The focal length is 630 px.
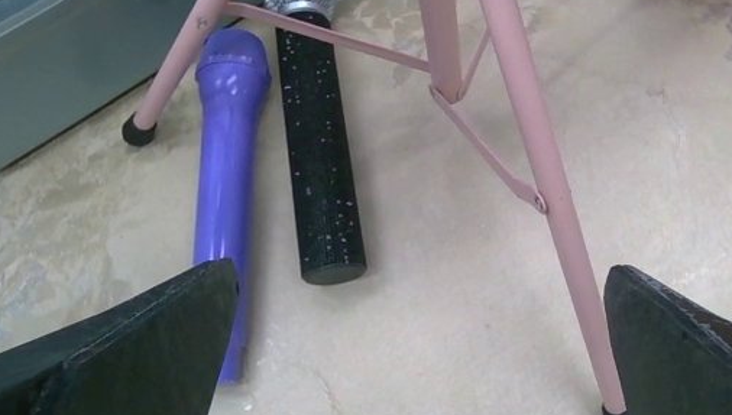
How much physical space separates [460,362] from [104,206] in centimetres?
26.2

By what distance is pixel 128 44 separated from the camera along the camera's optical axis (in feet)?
1.438

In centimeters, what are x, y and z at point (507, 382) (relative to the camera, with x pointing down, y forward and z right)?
(10.0, 35.4, 8.1)

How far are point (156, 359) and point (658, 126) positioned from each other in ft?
1.228

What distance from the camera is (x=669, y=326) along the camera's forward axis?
3.93 inches

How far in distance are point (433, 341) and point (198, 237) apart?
0.502 ft

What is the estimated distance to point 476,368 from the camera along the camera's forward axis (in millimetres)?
361

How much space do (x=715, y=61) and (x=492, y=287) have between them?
0.228 metres

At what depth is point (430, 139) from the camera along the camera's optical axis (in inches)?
16.67

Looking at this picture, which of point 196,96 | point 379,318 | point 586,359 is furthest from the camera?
point 196,96

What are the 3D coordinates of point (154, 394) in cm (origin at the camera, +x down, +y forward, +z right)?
(3.2, 11.4, -3.5)

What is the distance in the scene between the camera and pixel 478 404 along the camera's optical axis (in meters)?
0.353

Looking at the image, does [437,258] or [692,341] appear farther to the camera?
[437,258]

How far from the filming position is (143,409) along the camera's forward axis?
0.110 meters

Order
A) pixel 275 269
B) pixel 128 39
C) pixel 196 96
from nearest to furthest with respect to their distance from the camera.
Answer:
pixel 275 269, pixel 128 39, pixel 196 96

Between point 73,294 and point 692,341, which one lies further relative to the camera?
point 73,294

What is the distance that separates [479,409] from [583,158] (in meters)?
0.173

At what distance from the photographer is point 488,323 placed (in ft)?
1.211

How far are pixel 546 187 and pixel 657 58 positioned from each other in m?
0.228

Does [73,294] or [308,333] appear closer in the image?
[308,333]

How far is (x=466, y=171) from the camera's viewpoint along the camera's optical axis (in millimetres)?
410

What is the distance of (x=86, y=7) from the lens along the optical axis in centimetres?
39.5

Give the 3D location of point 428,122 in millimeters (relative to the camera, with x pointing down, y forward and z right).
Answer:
(-59, 429, 44)
